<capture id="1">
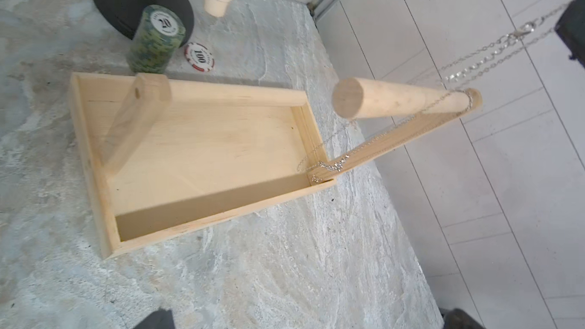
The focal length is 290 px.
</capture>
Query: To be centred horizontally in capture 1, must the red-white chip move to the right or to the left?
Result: right
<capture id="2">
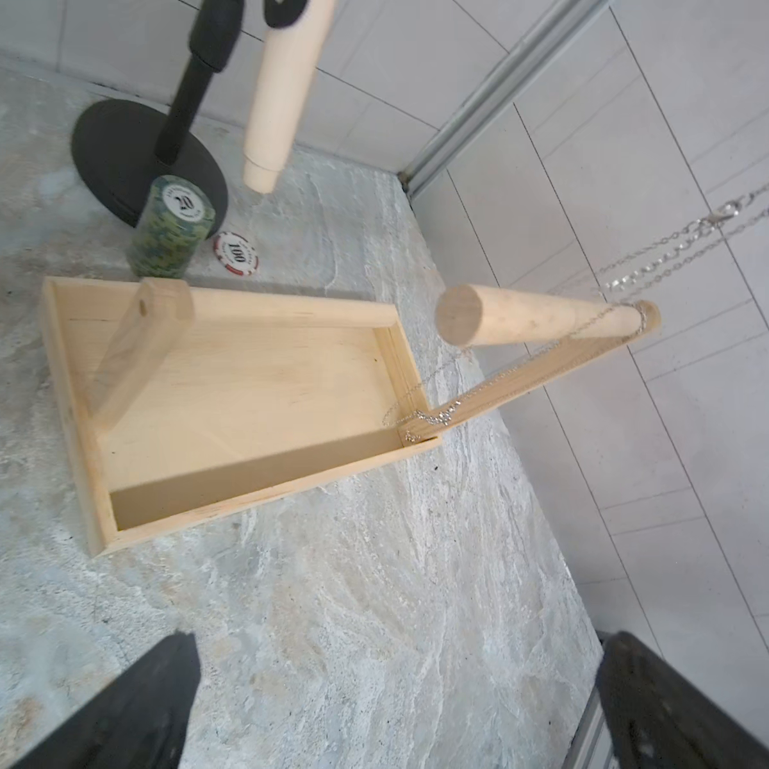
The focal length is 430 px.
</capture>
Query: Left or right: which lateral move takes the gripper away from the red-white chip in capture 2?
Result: right
